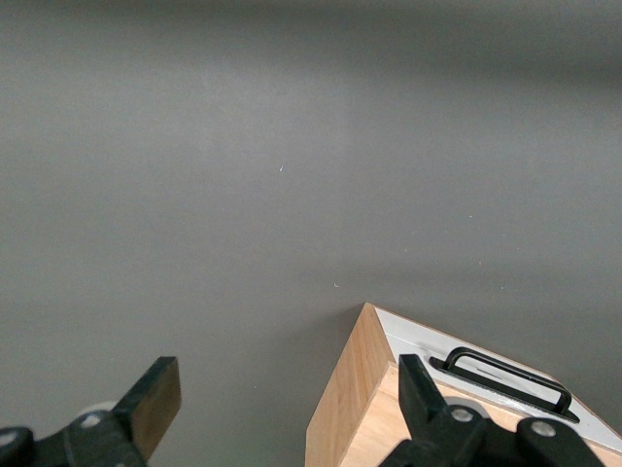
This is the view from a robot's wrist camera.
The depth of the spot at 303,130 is 57.0 cm.
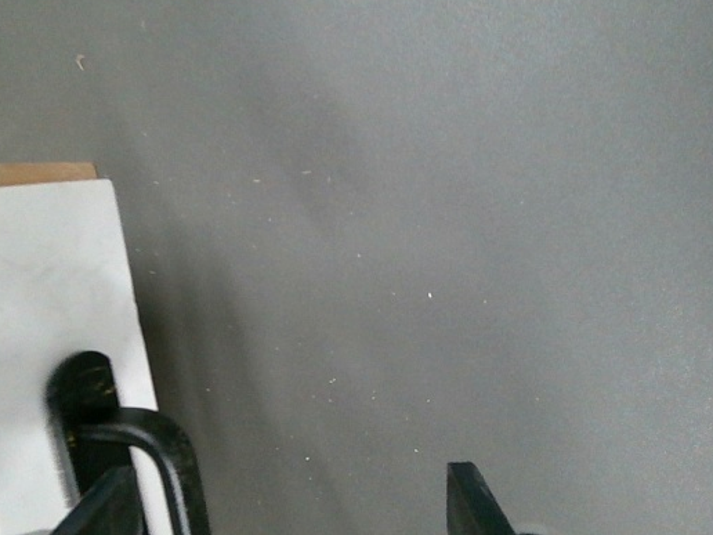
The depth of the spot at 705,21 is 24.4 cm.
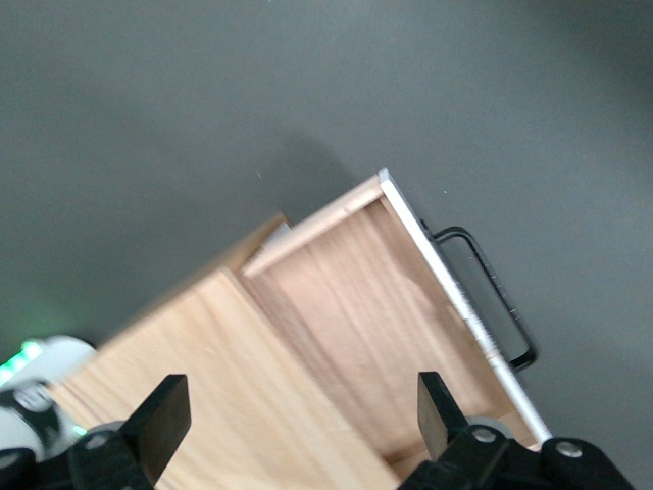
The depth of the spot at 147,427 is 11.8 cm.
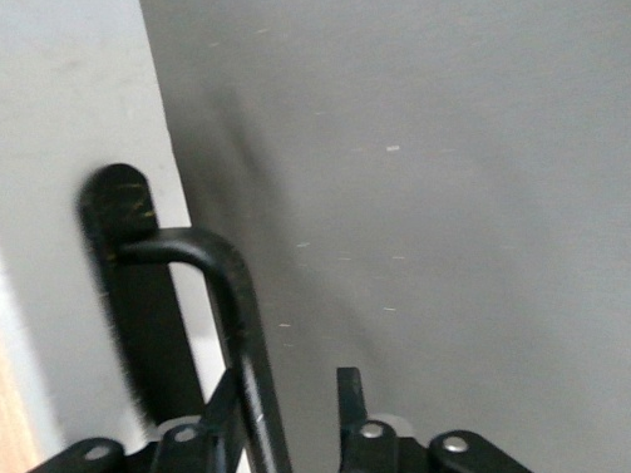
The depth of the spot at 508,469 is 10.1 cm.
